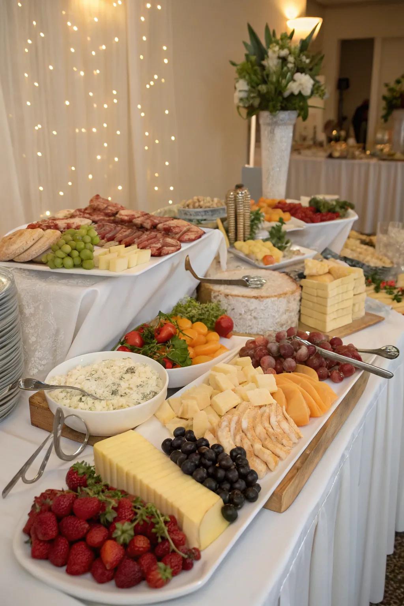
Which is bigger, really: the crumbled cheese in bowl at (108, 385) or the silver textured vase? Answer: the silver textured vase
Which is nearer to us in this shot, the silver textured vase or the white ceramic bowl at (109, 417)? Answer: the white ceramic bowl
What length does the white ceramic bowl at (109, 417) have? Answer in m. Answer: about 0.21 meters
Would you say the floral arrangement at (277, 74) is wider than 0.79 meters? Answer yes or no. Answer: no
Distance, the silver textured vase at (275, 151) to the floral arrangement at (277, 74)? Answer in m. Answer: about 0.33 meters
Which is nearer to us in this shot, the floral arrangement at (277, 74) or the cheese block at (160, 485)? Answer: the cheese block
